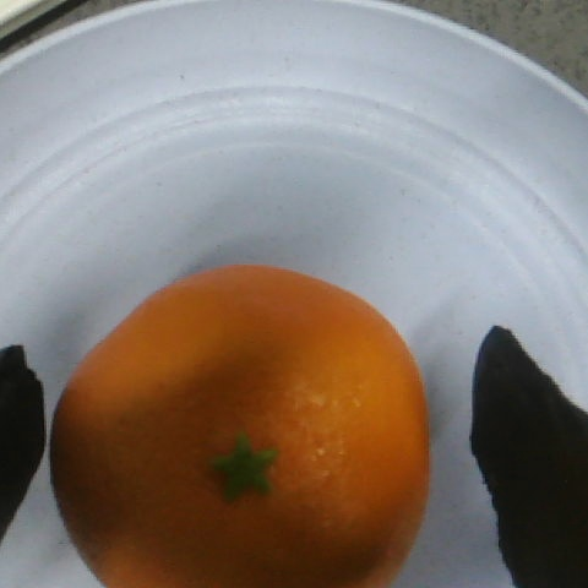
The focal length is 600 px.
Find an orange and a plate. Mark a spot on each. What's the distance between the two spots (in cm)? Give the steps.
Orange: pixel (241, 431), depth ≈ 9.8 cm
Plate: pixel (369, 147), depth ≈ 17.9 cm
Difference across the image ≈ 7.1 cm
Depth difference = 17.9 - 9.8 = 8.1 cm
Total distance = √(difference across the image² + depth difference²) = √(7.1² + 8.1²) = 10.8 cm
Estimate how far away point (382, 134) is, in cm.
17.8
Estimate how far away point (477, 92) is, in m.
0.169
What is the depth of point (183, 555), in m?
0.095
